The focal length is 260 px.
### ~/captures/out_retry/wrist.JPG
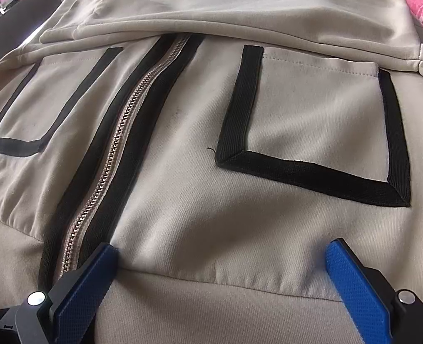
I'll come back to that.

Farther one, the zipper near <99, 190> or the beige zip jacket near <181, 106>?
The beige zip jacket

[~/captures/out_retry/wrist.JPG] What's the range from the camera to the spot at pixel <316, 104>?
15.1 centimetres

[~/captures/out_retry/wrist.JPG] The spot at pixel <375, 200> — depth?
11.3 centimetres

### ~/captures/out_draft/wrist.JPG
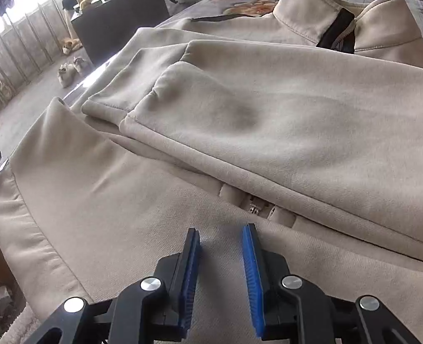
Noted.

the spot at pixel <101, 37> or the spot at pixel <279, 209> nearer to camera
The spot at pixel <279, 209>

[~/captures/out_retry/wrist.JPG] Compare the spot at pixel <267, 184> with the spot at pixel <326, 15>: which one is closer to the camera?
The spot at pixel <267, 184>

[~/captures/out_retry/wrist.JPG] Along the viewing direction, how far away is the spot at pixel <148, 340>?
9.9 centimetres

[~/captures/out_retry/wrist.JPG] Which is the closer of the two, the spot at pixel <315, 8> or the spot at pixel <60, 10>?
The spot at pixel <315, 8>

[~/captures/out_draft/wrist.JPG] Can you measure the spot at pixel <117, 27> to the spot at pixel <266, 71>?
141.5 centimetres

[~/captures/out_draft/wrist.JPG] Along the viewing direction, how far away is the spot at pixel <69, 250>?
14.2 centimetres

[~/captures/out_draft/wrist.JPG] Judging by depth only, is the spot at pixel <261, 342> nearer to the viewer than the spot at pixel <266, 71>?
Yep

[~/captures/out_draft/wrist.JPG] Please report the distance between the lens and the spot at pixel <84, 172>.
18.0 centimetres

